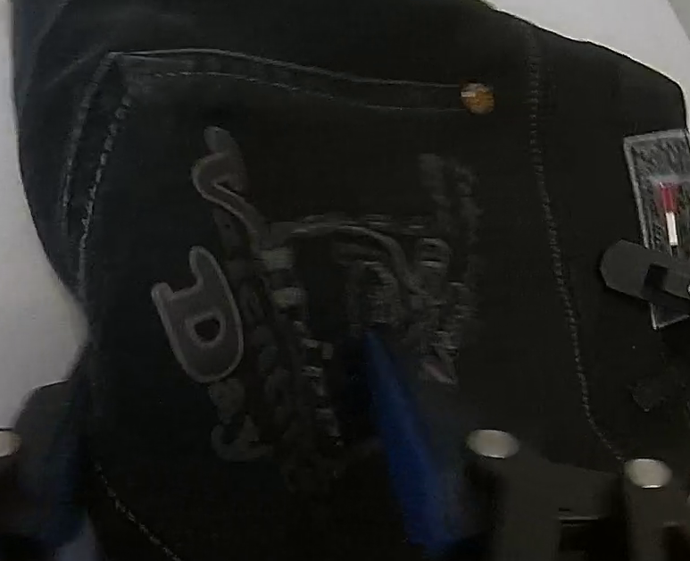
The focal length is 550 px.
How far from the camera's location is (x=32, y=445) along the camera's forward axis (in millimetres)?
75

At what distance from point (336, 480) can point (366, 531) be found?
1.5 centimetres

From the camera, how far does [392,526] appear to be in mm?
118

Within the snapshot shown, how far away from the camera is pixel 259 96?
0.117 metres

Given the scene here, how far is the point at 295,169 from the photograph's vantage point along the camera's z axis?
120 millimetres

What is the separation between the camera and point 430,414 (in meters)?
0.094

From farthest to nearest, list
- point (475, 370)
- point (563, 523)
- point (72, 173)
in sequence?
point (475, 370) → point (72, 173) → point (563, 523)

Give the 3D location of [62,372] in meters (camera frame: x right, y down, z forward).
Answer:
(-0.060, 0.021, 0.108)

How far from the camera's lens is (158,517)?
3.81 inches

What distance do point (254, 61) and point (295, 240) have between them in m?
0.044

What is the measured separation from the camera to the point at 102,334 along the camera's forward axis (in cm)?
9.8

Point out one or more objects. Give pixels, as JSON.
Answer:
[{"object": "folded black pants", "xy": [348, 192]}]

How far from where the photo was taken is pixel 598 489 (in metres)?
0.077

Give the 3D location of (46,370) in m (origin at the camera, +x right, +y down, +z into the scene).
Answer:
(-0.063, 0.021, 0.106)

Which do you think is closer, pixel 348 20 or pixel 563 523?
pixel 563 523

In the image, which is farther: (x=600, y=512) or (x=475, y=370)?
(x=475, y=370)

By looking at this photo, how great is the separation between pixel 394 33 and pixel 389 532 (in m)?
0.128

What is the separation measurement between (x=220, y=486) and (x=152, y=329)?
0.035 m
